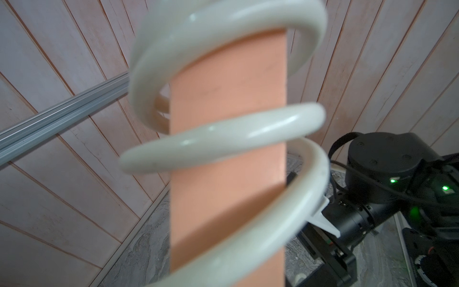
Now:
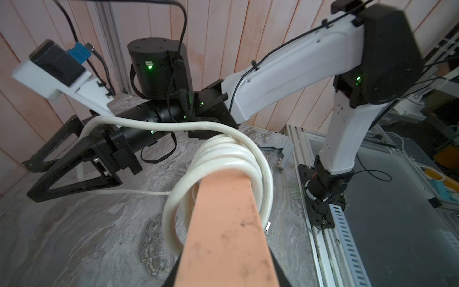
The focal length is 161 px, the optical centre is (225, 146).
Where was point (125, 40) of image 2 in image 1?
hidden
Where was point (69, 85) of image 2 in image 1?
moved
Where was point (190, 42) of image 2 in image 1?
hidden
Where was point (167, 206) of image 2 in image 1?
moved
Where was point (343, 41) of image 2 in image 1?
moved
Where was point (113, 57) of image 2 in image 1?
hidden
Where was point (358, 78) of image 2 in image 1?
moved
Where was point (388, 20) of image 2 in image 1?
moved
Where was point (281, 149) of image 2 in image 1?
hidden
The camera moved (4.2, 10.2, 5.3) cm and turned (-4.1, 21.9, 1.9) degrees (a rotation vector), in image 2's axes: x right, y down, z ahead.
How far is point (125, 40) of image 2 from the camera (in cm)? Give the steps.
Match in image 1: hidden, so can't triangulate
Estimated depth ≈ 56.3 cm
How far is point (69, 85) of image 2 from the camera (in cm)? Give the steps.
Match in image 1: it moved, so can't triangulate
Estimated depth ≈ 16.5 cm
